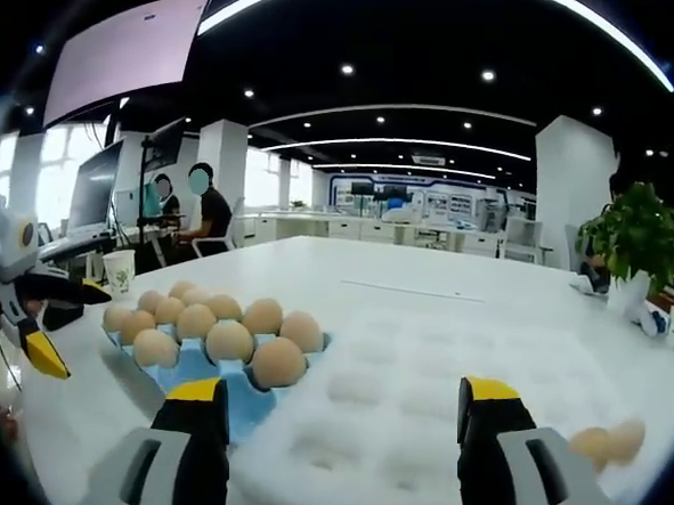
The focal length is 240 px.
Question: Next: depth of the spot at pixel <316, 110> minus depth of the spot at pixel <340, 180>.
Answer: approximately -1.87 metres

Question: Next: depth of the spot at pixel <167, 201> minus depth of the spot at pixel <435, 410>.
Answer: approximately 1.89 metres

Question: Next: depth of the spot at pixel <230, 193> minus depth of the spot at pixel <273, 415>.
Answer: approximately 4.02 metres

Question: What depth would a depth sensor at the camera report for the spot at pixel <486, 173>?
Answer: approximately 4.92 metres

